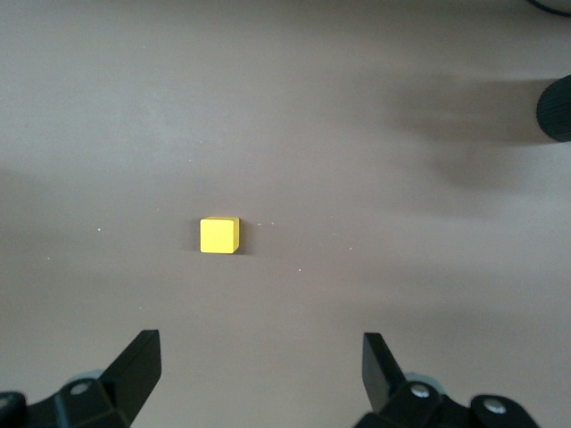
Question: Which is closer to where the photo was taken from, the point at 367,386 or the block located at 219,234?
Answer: point at 367,386

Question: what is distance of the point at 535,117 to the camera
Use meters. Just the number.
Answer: 0.525

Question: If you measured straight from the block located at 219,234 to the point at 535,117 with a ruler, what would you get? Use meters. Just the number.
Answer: 0.513

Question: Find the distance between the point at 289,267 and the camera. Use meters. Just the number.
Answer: 0.560

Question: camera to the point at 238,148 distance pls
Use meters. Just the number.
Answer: 0.544

